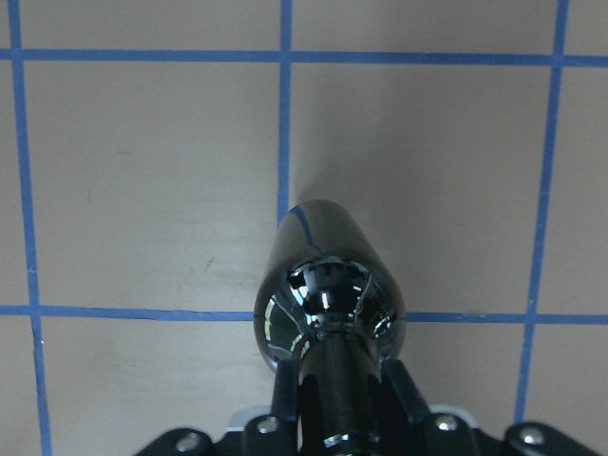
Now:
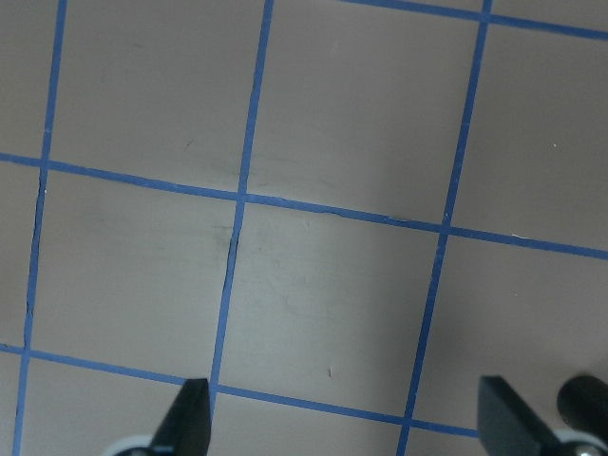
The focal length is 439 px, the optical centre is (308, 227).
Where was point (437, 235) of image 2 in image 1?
[522, 325]
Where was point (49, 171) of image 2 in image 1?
[43, 318]
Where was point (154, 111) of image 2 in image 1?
[159, 230]
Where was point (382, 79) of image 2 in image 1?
[436, 153]
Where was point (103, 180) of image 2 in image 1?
[110, 320]
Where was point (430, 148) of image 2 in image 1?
[504, 227]
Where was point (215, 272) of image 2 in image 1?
[263, 405]
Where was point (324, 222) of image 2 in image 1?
hidden
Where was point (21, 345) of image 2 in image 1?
out of view
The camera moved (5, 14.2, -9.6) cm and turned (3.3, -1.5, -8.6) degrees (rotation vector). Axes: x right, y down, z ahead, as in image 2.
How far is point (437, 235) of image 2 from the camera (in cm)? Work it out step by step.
Match in image 1: (522, 325)
Lens distortion: small
Corrected for the turn = (522, 325) rotated by (-3.3, 1.5, 8.6) degrees = (521, 386)
Disparity in y = 386 - 235 = 151 px
Pixels from centre = 386 - 227 = 159 px
Depth = (focal length × move down - pixels from centre × move ahead) / disparity = (439 × 14.2 - 159 × (-9.6)) / 151 = (6233.8 - (-1526.4)) / 151 = 7760.2 / 151 = 51.4 cm
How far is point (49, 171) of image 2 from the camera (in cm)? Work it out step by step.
Match in image 1: (43, 318)
Lens distortion: small
Corrected for the turn = (43, 318) rotated by (-3.3, 1.5, 8.6) degrees = (43, 303)
Disparity in y = 303 - 171 = 132 px
Pixels from centre = 303 - 227 = 76 px
Depth = (focal length × move down - pixels from centre × move ahead) / disparity = (439 × 14.2 - 76 × (-9.6)) / 132 = (6233.8 - (-729.6)) / 132 = 6963.4 / 132 = 52.8 cm
